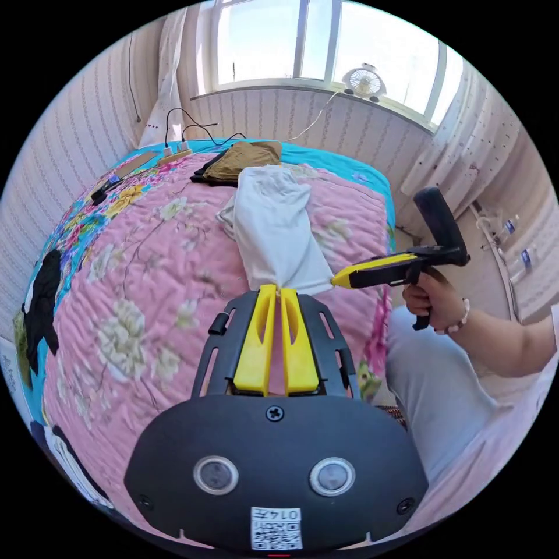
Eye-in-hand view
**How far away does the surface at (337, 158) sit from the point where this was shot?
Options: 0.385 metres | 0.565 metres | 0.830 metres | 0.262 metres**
0.565 metres

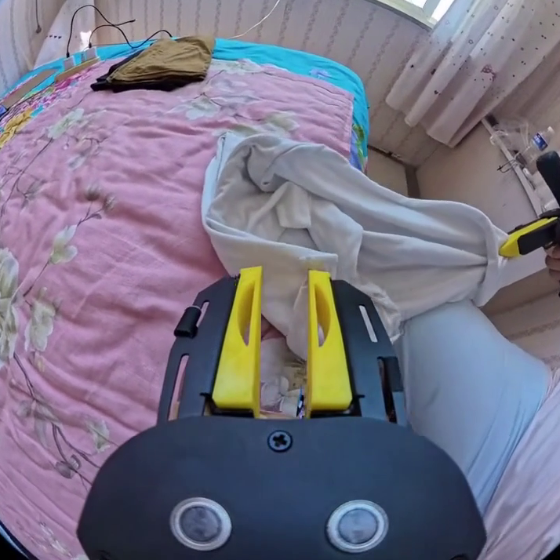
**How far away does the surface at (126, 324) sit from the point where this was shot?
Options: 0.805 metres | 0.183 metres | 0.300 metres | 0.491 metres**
0.183 metres

